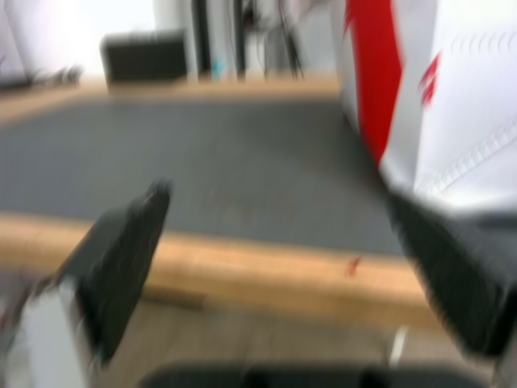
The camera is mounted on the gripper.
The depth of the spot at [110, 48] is 72.6 centimetres.
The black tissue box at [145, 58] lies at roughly 71.7 centimetres from the camera.
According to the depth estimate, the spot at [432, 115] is 18.2 centimetres from the camera.
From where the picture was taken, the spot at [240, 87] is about 66.8 centimetres away.
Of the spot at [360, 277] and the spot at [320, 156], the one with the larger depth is the spot at [320, 156].
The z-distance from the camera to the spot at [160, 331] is 114.1 centimetres.
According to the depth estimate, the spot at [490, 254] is 7.7 centimetres from the camera.
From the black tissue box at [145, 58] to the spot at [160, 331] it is 84.9 centimetres.
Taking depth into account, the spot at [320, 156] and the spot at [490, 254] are 24.7 centimetres apart.
